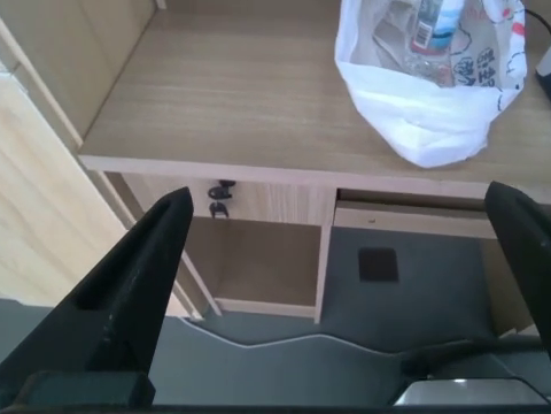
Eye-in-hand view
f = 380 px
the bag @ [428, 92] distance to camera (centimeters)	39.3
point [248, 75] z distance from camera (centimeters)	53.6
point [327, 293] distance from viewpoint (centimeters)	107.0
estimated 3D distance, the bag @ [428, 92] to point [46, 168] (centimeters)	46.7
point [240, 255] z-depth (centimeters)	101.8
